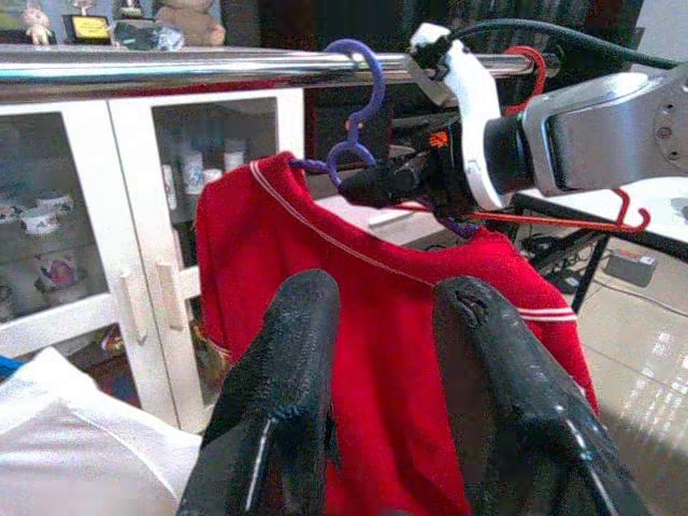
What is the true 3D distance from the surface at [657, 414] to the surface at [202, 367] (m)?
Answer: roughly 1.100 m
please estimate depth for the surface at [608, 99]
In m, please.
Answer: roughly 0.212 m
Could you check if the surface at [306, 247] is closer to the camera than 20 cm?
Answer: no
